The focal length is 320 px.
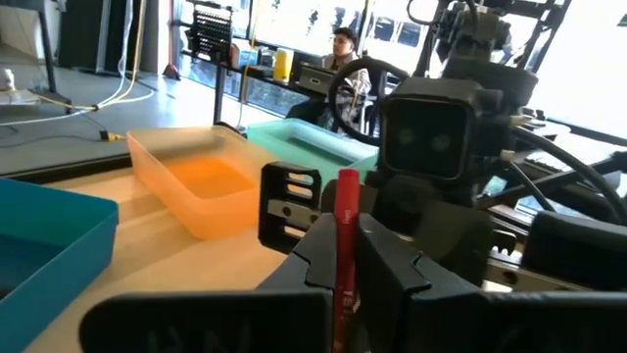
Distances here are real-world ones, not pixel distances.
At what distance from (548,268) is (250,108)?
384.5 centimetres

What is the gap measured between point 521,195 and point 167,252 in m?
0.592

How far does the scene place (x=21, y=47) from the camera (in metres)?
3.912

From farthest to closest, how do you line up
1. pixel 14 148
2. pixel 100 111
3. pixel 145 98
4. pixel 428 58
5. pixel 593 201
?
pixel 145 98, pixel 100 111, pixel 14 148, pixel 428 58, pixel 593 201

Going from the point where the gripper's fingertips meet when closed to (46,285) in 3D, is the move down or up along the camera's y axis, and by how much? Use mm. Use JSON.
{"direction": "down", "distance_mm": 65}

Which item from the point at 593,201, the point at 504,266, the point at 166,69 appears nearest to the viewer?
the point at 504,266

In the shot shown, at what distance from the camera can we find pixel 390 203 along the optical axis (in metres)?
0.171

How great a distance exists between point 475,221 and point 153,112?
401.8cm

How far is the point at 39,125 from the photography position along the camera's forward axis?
8.838ft

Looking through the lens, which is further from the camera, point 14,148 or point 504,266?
point 14,148

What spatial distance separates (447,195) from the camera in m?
0.170

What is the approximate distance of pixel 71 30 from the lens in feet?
13.111

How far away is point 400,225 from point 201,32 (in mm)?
2828

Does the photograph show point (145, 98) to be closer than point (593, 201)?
No

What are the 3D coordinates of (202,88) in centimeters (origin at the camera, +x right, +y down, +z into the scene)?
(-177.4, -141.5, 491.1)

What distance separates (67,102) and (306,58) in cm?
252.8

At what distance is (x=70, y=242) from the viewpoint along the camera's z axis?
353 millimetres

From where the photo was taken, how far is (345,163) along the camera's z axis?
29.86 inches

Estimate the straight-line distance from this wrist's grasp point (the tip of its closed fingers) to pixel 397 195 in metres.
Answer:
0.070

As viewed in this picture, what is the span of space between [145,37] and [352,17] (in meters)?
3.204

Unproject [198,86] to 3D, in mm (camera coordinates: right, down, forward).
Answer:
(-1863, -1467, 4984)

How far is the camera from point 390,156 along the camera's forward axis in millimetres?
171

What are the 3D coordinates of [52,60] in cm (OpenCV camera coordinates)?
(-256.9, -116.2, 305.4)

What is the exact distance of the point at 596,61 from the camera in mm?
2679

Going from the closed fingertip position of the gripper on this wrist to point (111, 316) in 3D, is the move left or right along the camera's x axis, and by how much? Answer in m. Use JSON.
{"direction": "left", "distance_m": 0.033}

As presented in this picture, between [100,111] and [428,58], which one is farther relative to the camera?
[100,111]

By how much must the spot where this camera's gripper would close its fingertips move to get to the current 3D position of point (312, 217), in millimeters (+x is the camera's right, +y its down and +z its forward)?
(-13, 3, 83)
